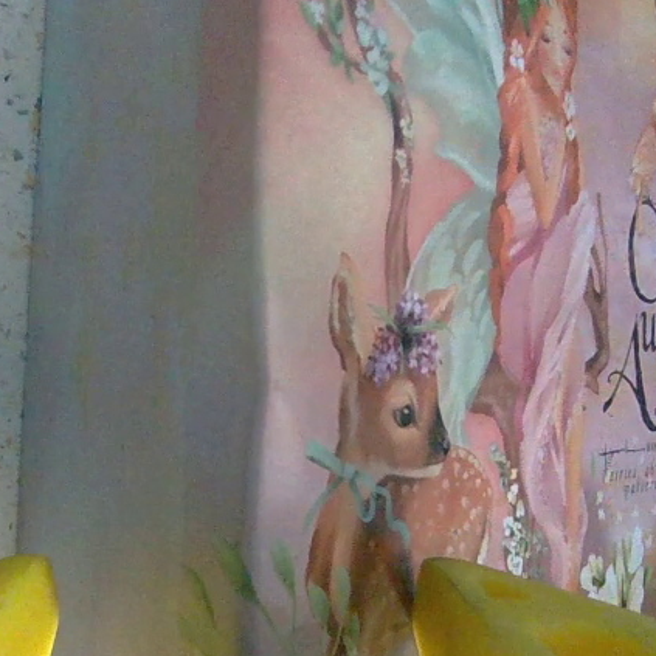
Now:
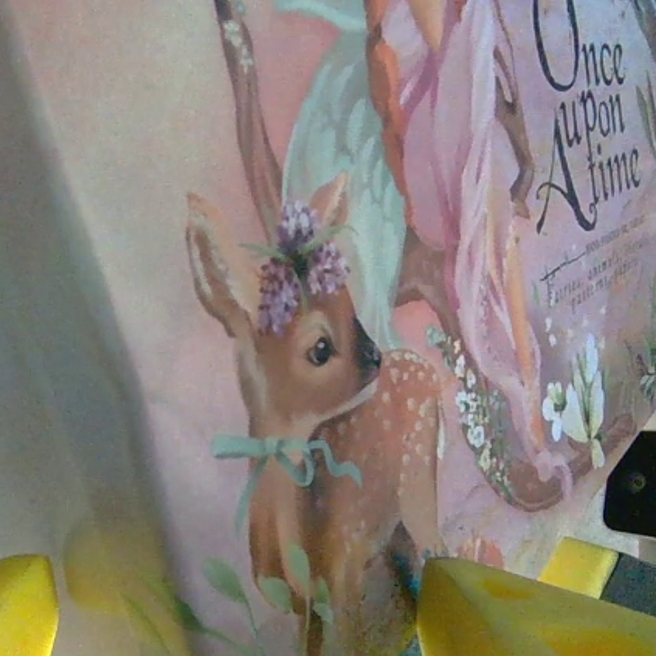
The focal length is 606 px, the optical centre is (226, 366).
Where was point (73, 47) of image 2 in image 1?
moved
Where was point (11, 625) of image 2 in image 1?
on the gripper
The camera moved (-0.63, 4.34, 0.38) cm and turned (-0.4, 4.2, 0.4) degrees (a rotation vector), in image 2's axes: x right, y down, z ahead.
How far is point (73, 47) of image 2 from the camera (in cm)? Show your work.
Same point in image 1: it moved, so can't triangulate
Estimated depth ~ 5.5 cm
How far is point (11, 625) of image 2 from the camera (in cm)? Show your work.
Same point in image 1: it moves with the camera, so can't triangulate
Estimated depth ~ 7.8 cm
